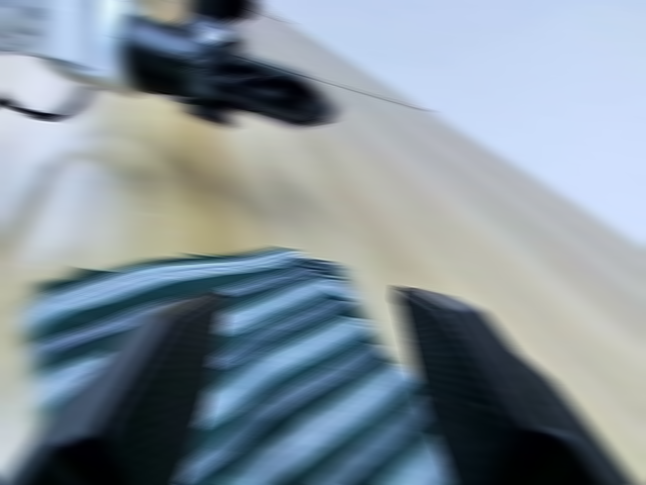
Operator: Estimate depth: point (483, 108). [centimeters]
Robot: around 63.3 cm
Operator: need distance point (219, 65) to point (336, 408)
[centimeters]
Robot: around 23.5 cm
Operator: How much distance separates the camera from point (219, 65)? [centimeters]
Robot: around 21.4 cm
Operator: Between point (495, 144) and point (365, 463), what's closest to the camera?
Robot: point (365, 463)
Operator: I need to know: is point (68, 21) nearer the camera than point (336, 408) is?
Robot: no
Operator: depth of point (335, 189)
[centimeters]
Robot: around 35.8 cm
